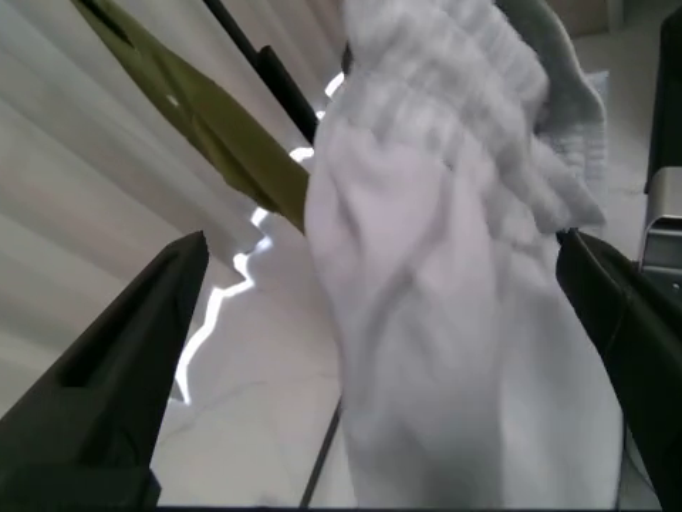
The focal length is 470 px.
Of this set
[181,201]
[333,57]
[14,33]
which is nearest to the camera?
[14,33]

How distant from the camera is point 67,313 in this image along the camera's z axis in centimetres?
122.1

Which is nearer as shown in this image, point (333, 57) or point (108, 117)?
point (108, 117)

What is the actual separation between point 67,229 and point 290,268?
2.152ft

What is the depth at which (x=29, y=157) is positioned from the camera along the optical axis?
1082 mm

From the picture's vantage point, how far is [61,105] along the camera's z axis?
43.94 inches

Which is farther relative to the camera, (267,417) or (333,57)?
(333,57)

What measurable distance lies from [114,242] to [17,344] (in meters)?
0.342

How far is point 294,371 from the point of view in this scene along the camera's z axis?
4.354ft

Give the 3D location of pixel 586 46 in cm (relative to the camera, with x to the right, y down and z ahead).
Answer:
(76.4, -65.3, 142.1)

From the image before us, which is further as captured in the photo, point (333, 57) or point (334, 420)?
point (333, 57)

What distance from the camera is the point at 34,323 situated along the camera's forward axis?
1.154 m

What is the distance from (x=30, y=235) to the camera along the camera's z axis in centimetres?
111.7

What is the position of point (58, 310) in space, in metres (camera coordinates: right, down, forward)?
(-0.732, 0.143, 1.200)

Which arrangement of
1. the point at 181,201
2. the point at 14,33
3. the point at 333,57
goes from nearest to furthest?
the point at 14,33
the point at 181,201
the point at 333,57

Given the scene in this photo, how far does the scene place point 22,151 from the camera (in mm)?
1070

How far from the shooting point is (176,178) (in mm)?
1388

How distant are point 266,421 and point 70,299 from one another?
61.8 centimetres

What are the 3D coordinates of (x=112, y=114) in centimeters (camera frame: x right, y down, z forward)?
(-59.6, -37.1, 121.1)

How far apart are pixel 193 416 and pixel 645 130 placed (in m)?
1.503

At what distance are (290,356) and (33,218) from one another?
0.751m

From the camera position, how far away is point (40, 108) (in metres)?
1.081

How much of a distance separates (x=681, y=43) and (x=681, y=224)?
0.216m
